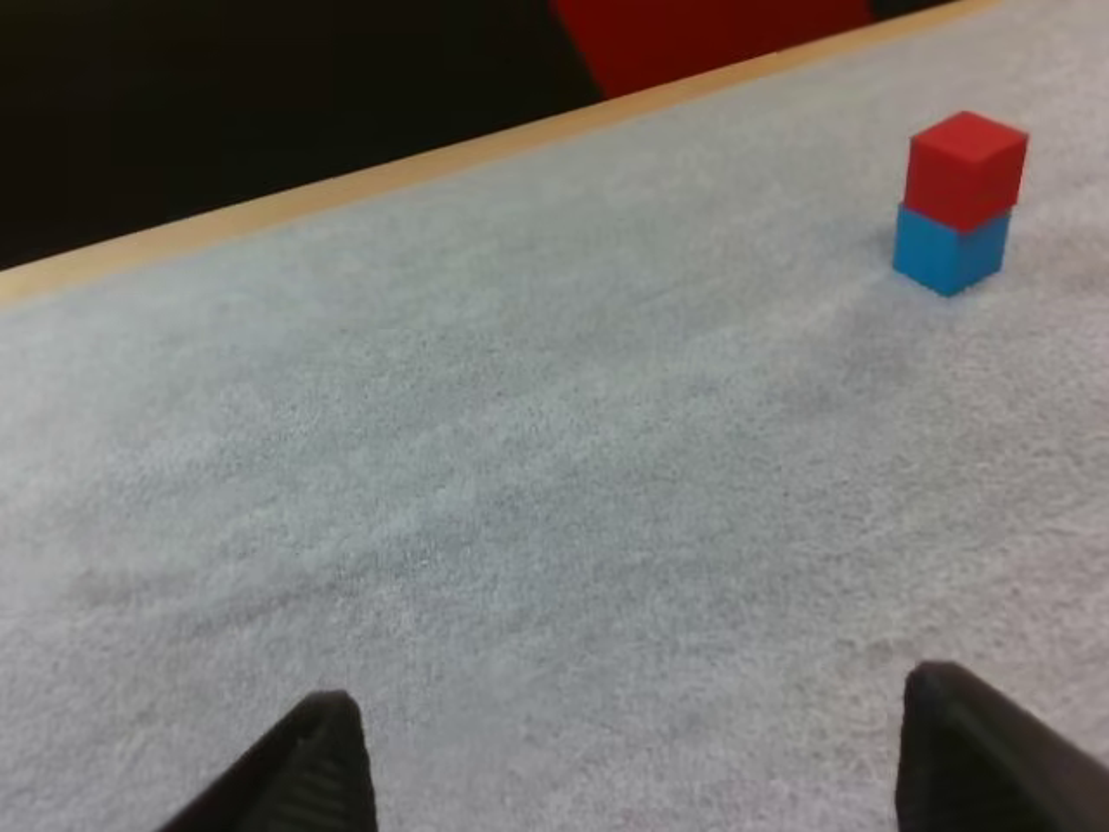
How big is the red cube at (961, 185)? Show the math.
Physical size ≈ 5.7 cm
Edge pixels: (954, 228), (975, 115)
Size in pixels = sqrt((975 - 954)^2 + (228 - 115)^2) = 115 px
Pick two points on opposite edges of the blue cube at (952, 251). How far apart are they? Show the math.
Physical size ≈ 5.3 cm
Edge pixels: (897, 248), (1002, 255)
Size in pixels = sqrt((1002 - 897)^2 + (255 - 248)^2) = 105 px
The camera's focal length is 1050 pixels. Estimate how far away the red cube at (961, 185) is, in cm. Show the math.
Distance from the camera = focal length * physical size / size in pixels = 1050 * 5.7 / 115 = 52.0 cm
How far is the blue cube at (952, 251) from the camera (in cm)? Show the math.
Distance from the camera = focal length * physical size / size in pixels = 1050 * 5.3 / 105 = 53.0 cm
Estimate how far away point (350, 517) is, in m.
0.48
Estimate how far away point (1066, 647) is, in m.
0.39
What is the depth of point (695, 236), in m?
0.62
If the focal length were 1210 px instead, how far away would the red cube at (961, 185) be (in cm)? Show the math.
Distance from the camera = focal length * physical size / size in pixels = 1210 * 5.7 / 115 = 60.0 cm
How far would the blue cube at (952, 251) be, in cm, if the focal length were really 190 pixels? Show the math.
Distance from the camera = focal length * physical size / size in pixels = 190 * 5.3 / 105 = 9.6 cm
